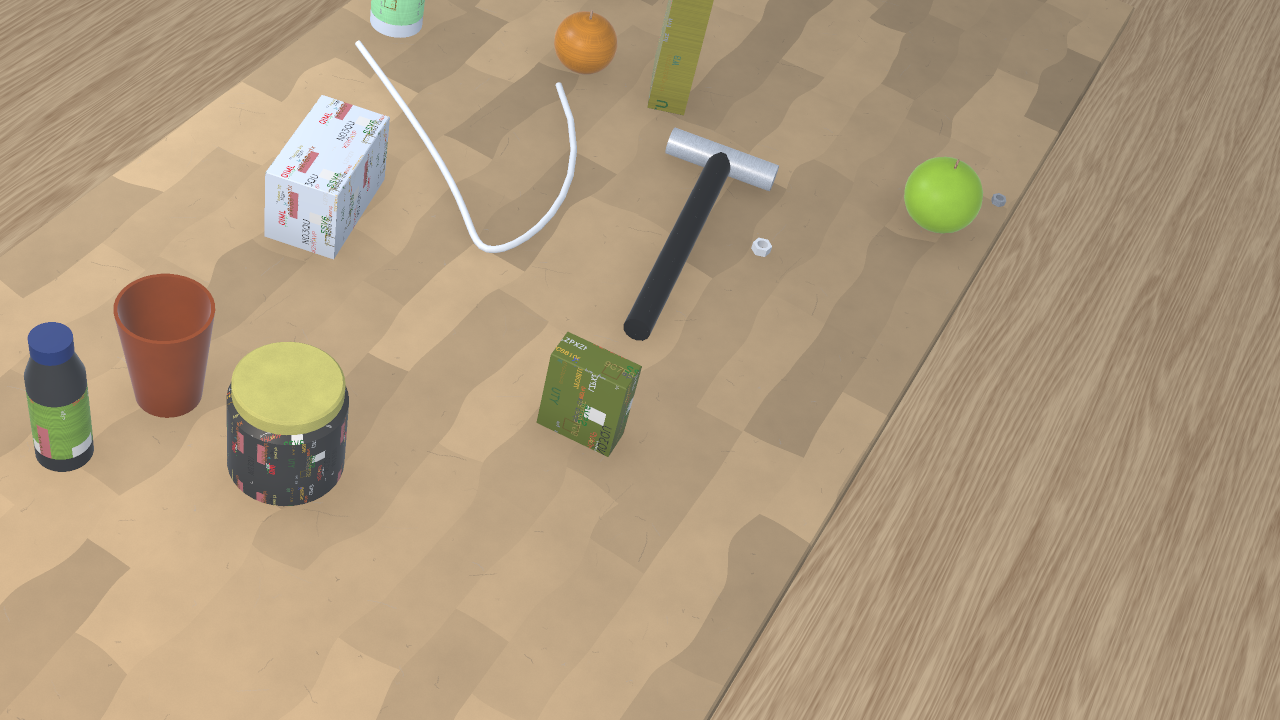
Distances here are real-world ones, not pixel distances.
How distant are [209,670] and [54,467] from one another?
0.692ft

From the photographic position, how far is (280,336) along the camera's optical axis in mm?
1311

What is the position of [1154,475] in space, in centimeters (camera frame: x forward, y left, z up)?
(224.8, -73.4, -16.5)

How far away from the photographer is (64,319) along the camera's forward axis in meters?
1.28

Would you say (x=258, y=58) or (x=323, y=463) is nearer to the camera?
(x=323, y=463)

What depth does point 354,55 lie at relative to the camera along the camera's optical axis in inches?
62.22

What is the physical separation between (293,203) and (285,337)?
12.1 cm

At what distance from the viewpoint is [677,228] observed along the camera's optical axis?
1458mm

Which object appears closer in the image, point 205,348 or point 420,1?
point 205,348

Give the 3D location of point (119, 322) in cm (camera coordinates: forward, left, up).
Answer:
(116.2, 38.4, 2.8)

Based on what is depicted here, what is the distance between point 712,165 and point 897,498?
76.1 centimetres

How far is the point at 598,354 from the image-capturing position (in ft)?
4.09

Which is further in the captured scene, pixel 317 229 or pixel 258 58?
pixel 258 58

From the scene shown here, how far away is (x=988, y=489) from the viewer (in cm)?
217.0

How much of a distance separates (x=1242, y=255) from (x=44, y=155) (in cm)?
190.4

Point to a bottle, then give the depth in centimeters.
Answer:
[58,399], 112.2 centimeters

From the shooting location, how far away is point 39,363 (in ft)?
3.62

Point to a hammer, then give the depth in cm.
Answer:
(692, 218), 146.9 cm

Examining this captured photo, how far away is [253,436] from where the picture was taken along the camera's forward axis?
3.727 feet
